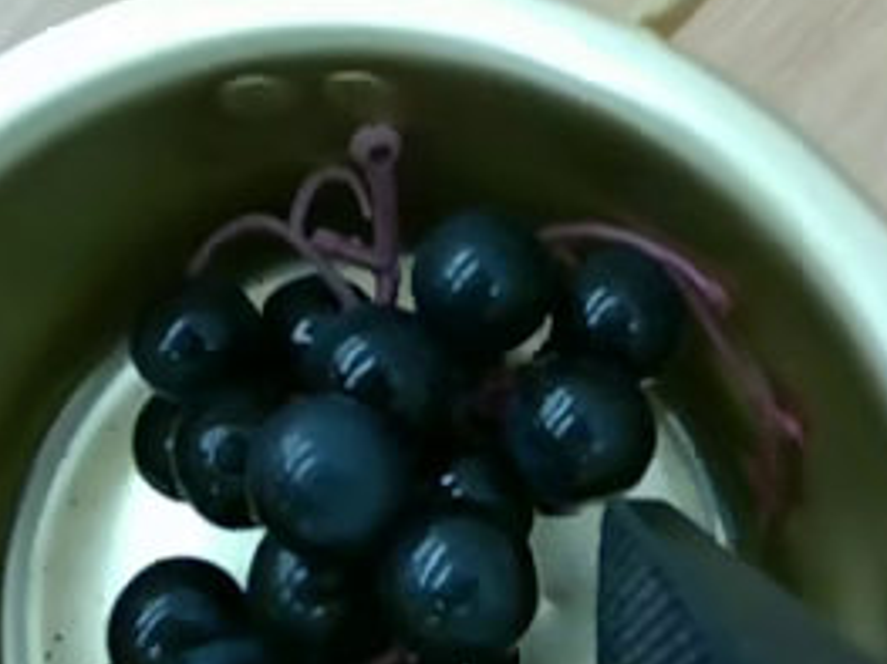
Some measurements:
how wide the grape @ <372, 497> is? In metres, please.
About 0.019 m across.
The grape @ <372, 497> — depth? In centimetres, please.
15.0 cm, roughly.
